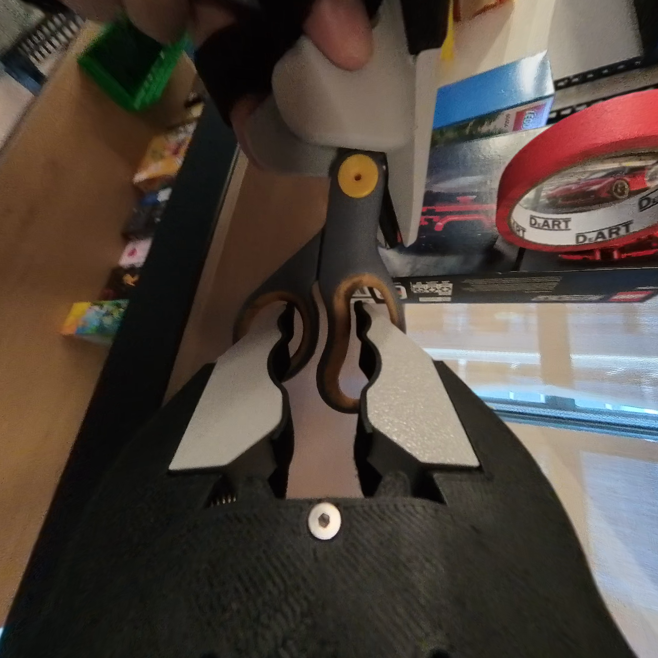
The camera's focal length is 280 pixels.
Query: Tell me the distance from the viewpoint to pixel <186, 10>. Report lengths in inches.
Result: 3.4 inches
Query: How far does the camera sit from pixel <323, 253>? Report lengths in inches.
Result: 4.8 inches
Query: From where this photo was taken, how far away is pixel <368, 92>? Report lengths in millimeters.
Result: 90 millimeters
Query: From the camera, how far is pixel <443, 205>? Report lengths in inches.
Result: 9.7 inches
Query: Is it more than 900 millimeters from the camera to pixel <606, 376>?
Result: No
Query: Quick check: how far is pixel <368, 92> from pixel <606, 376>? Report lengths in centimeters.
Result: 71.3 centimeters
